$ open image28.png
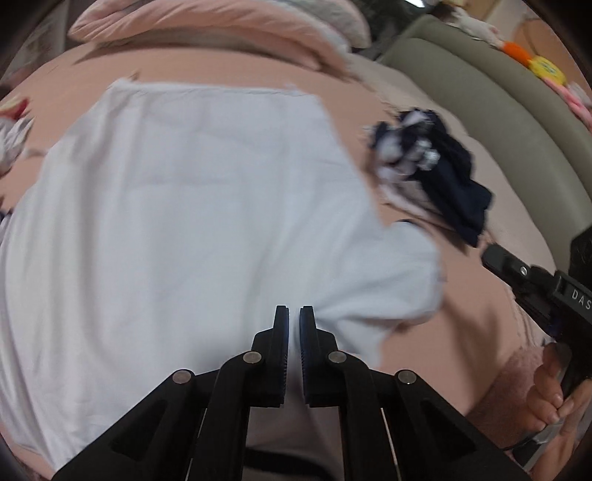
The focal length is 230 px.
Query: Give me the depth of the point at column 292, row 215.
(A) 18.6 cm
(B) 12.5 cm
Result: A
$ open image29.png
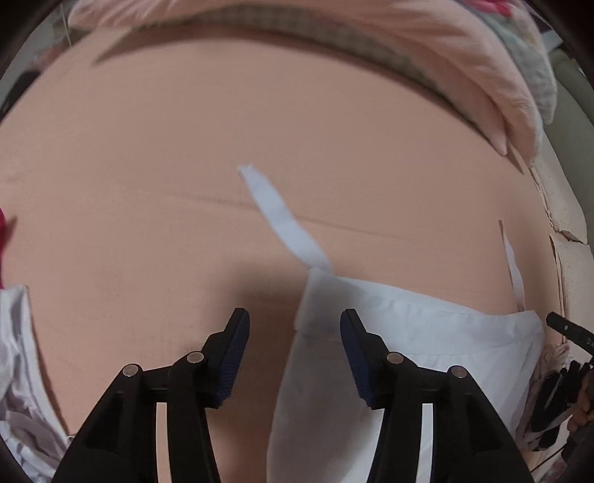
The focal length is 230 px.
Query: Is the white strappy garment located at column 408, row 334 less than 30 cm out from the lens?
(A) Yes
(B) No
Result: A
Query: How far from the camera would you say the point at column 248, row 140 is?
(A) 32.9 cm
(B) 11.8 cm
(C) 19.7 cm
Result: C
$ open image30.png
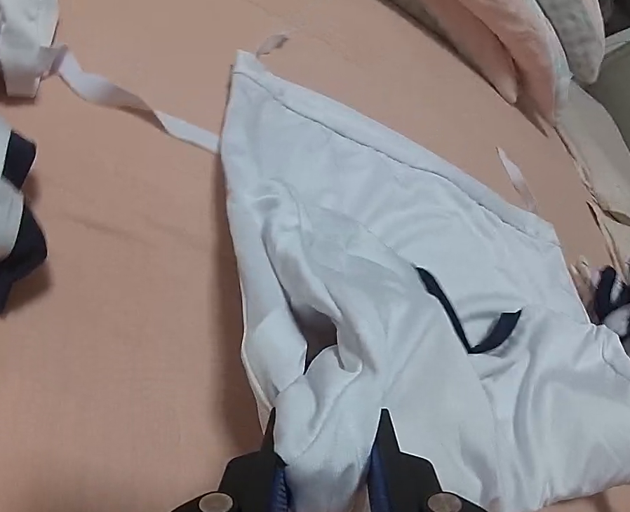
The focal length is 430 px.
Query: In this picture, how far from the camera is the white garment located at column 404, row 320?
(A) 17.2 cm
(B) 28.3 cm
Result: A
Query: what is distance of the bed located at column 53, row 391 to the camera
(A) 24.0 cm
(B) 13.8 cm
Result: B
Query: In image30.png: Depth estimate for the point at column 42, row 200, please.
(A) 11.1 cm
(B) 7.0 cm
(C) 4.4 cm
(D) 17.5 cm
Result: D
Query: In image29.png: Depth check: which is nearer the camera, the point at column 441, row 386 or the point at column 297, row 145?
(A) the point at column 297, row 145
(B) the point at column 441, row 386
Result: B
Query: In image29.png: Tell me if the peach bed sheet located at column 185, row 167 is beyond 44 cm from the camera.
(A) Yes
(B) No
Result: B
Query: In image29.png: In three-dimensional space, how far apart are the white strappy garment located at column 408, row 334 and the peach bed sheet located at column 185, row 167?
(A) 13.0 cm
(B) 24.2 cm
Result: B
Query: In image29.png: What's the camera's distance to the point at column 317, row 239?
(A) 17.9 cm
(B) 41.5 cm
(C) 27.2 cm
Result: A
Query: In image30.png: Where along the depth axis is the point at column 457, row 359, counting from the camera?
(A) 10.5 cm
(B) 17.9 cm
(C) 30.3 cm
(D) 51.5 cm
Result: B
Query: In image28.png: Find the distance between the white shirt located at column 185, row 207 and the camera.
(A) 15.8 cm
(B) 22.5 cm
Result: A
